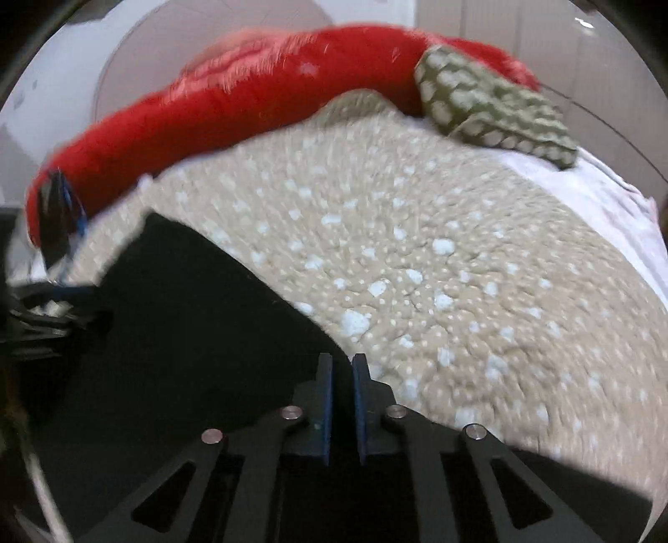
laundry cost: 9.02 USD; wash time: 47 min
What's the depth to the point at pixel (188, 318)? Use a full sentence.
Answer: Along the camera's viewing axis, the point at pixel (188, 318) is 15.5 cm out.
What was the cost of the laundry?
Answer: The laundry cost 9.02 USD.
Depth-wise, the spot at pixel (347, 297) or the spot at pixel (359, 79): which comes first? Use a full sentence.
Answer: Of the spot at pixel (347, 297) and the spot at pixel (359, 79), the one in front from the camera's view is the spot at pixel (347, 297).
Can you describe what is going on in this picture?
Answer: A dark two-fingered gripper reaches over a bed, with a piece of black fabric at its fingertips. The bed has a beige quilted cover with pale spots, and a long red cushion-like roll lies along the far side. A small patterned pillow rests near the back on the right.
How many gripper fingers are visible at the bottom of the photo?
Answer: Two
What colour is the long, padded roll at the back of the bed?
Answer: Red
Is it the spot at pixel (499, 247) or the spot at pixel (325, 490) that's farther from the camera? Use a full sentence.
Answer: Of the spot at pixel (499, 247) and the spot at pixel (325, 490), the camera is farther from the spot at pixel (499, 247).
